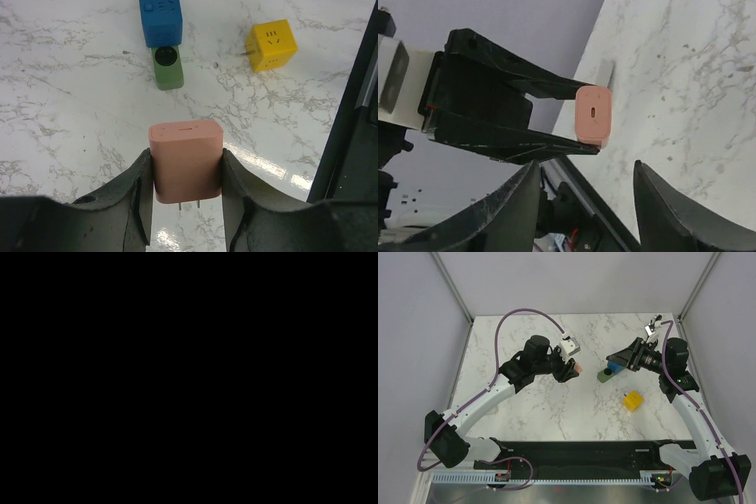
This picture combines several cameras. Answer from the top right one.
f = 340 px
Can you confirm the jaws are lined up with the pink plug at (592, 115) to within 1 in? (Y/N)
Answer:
N.
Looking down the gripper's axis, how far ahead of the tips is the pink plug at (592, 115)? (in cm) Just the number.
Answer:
9.1
